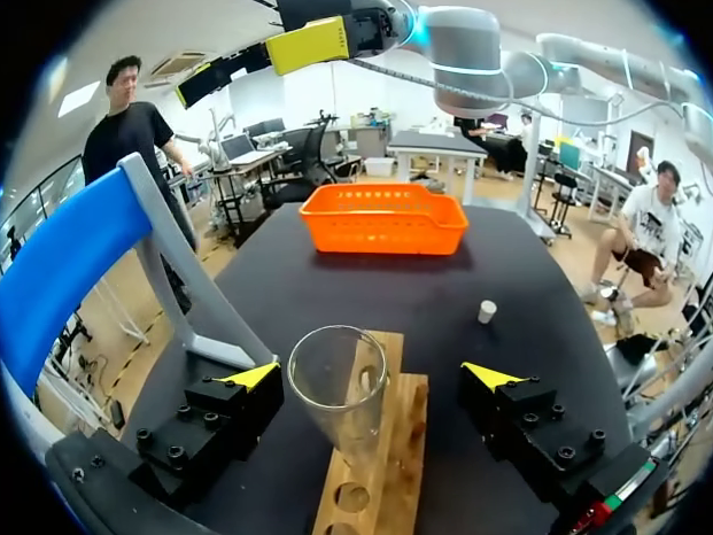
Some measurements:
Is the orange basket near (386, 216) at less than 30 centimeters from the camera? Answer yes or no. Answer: no
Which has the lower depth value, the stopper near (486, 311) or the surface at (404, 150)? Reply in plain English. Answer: In this photo, of the stopper near (486, 311) and the surface at (404, 150), the one closer to the camera is the stopper near (486, 311).
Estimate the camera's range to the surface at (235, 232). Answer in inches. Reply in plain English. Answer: Relative to the camera, the surface at (235, 232) sits at a depth of 87.7 inches.
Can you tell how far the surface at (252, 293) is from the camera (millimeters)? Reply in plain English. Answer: In camera coordinates, the surface at (252, 293) has a depth of 384 millimeters.
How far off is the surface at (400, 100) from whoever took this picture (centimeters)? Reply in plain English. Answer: The camera sees the surface at (400, 100) at a depth of 393.9 centimeters.
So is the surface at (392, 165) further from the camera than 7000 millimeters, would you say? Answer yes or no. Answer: no
